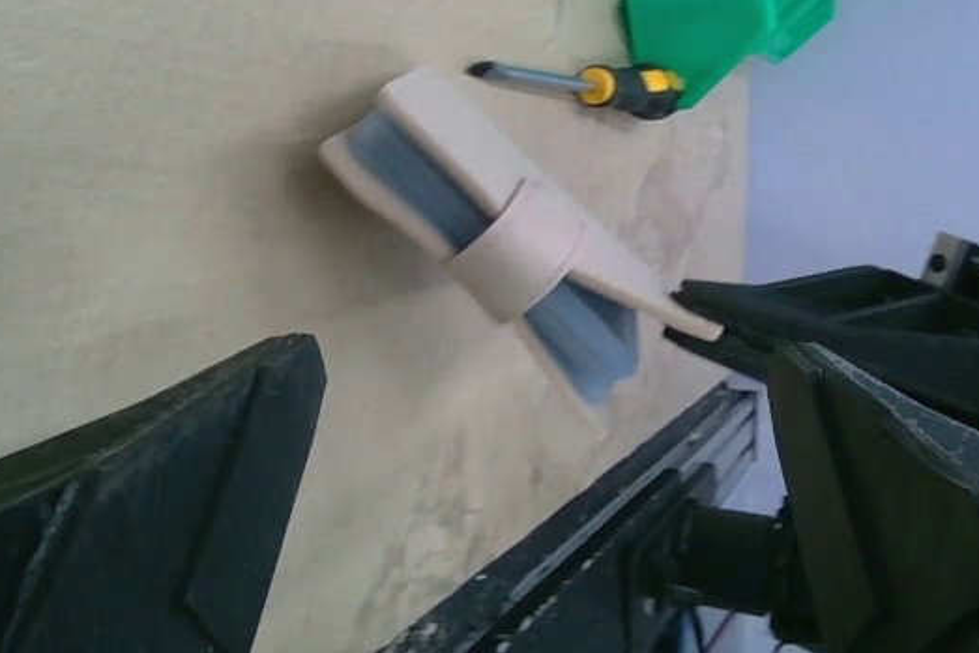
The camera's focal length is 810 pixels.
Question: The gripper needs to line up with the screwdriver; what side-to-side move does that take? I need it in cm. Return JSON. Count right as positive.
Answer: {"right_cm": 3.4}

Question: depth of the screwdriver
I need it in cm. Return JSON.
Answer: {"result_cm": 40.0}

